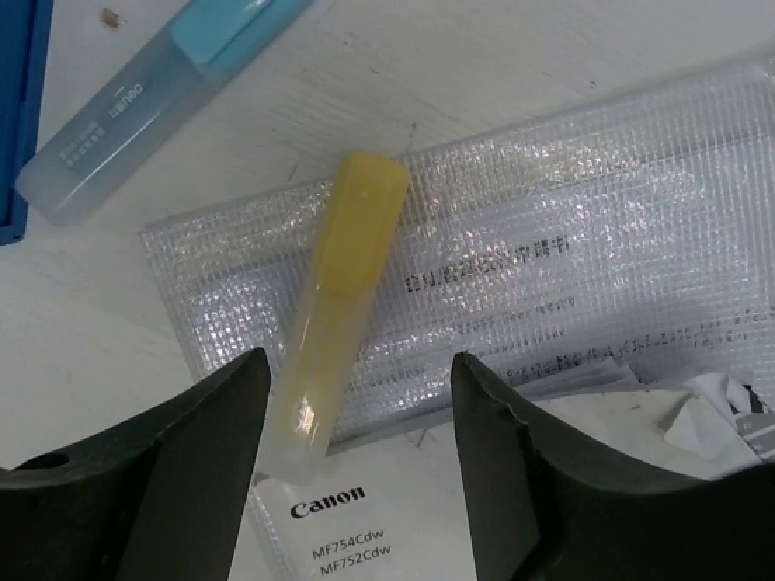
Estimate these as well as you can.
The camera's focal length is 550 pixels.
Left/right direction to push the yellow highlighter near (340, 295) to the light blue highlighter near (164, 91): left.
Toward the light blue highlighter near (164, 91), the yellow highlighter near (340, 295) must move in the image in this vertical direction: up.
